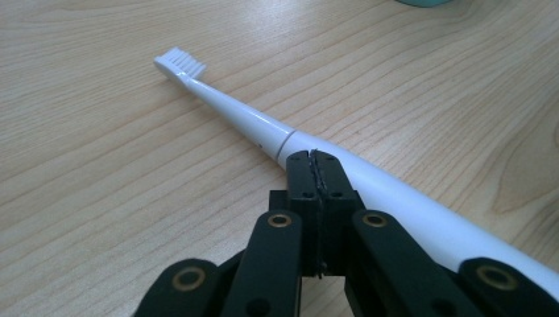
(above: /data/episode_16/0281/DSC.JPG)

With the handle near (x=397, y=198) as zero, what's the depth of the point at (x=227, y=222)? 0.029 m.
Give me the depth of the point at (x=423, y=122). 0.147 m.
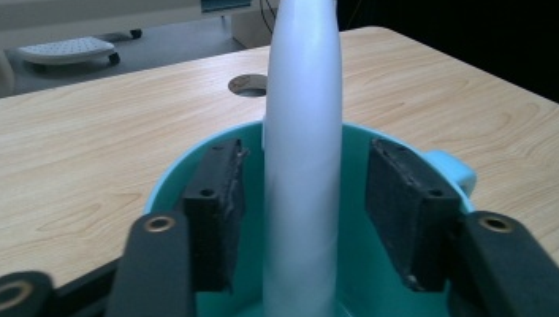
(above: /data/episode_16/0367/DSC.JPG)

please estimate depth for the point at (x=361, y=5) 1.241 m.
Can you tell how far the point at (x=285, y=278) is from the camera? 0.094 m.
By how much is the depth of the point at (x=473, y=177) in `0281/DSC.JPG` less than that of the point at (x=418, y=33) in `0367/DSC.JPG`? 0.934 m.
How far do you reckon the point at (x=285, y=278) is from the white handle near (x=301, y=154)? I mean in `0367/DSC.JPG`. 0.034 m.
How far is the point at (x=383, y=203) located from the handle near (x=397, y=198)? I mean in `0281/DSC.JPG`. 0.005 m.
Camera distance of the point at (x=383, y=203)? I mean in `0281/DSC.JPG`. 0.090 m.
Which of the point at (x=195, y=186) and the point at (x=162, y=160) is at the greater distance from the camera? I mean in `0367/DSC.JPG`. The point at (x=162, y=160).
